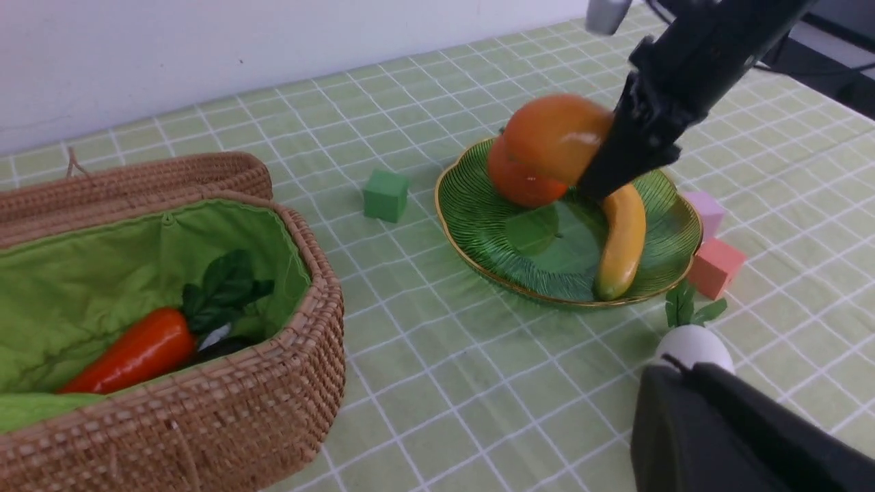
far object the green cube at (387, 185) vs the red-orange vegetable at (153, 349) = The green cube
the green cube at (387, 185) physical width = 4 centimetres
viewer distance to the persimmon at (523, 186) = 57 centimetres
